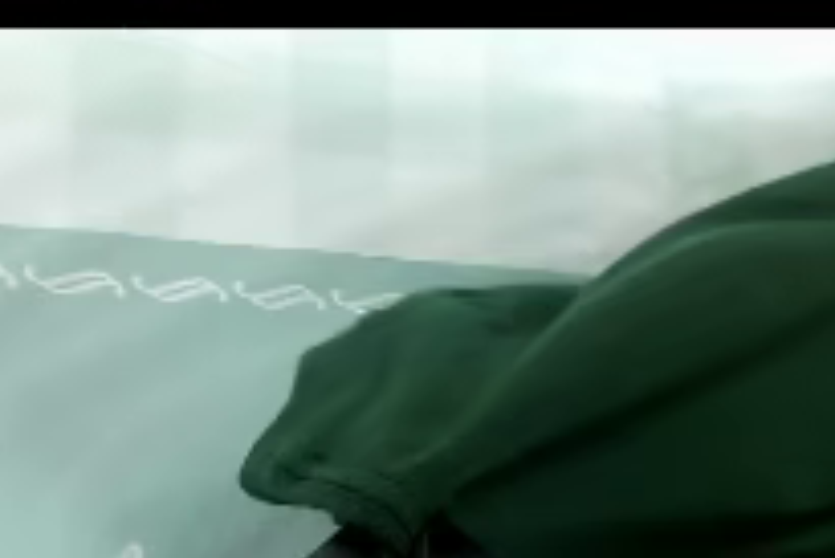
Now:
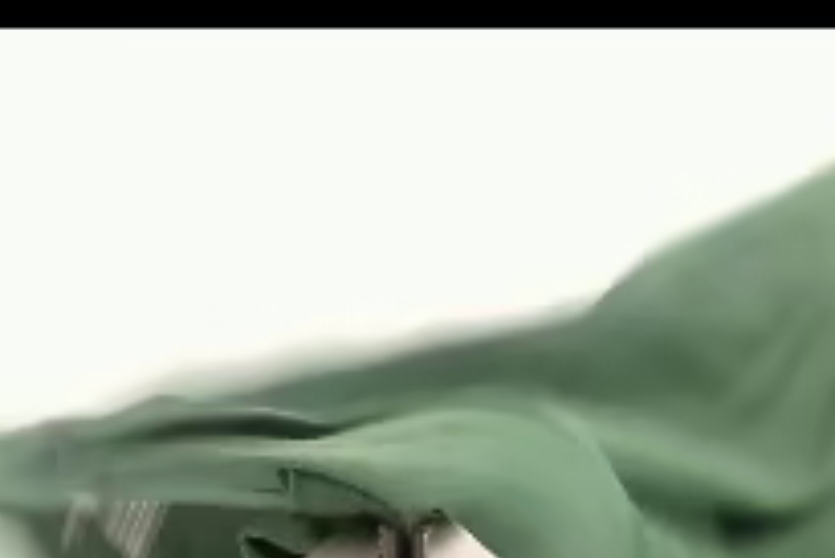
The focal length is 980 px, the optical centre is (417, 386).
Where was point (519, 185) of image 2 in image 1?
out of view
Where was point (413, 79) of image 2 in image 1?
out of view
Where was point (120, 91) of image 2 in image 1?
out of view
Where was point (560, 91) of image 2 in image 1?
out of view
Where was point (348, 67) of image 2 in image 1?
out of view
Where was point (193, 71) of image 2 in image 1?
out of view
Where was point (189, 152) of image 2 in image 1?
out of view
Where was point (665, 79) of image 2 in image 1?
out of view
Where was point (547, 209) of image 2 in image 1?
out of view
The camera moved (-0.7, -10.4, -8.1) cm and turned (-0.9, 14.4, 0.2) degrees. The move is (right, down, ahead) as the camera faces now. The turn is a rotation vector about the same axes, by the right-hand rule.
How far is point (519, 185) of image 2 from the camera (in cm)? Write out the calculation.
In image 1: out of view, so can't triangulate
Depth by eye ≈ 53.1 cm
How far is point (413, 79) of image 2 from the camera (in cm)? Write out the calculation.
In image 1: out of view, so can't triangulate
Depth by eye ≈ 50.5 cm
